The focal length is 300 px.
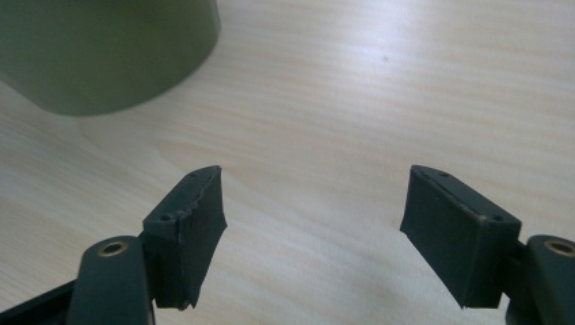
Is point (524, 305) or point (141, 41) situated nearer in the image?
point (524, 305)

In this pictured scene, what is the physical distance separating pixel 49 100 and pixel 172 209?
0.186 m

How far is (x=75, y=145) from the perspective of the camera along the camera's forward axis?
0.634 feet

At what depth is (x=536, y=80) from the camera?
0.613ft

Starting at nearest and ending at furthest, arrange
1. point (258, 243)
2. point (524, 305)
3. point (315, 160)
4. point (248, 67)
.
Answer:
point (524, 305)
point (258, 243)
point (315, 160)
point (248, 67)

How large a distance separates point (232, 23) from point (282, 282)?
21.1 cm

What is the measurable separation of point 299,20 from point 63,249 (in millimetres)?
225

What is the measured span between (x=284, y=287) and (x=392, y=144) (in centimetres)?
10.0

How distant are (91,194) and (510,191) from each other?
0.758ft

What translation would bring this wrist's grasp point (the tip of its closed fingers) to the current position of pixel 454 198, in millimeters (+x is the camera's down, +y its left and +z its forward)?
(3, -34, -38)

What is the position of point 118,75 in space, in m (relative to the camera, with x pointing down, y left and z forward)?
(-0.055, 0.105, 0.183)

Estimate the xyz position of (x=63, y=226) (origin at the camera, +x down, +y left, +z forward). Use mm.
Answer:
(36, 125, 163)

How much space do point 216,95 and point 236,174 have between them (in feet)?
0.219

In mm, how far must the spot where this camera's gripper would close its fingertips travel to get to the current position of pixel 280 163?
61

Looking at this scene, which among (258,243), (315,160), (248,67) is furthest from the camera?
(248,67)

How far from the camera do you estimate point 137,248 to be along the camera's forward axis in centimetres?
6.3

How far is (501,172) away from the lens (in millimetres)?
156

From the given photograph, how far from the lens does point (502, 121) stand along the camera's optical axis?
0.173 meters

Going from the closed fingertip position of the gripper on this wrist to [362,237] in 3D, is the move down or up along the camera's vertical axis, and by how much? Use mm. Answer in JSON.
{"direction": "down", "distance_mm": 31}

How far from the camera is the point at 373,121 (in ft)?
0.596

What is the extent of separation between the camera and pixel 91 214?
0.166m

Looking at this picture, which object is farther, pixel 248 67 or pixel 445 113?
pixel 248 67

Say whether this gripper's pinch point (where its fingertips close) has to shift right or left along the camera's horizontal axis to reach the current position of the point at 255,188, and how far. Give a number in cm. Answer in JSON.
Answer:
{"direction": "left", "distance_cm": 2.6}

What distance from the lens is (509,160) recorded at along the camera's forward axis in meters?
0.160

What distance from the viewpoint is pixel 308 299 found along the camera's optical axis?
13.3 cm

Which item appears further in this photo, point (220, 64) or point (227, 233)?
point (220, 64)

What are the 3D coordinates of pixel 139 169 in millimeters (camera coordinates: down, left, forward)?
(5, 90, 178)
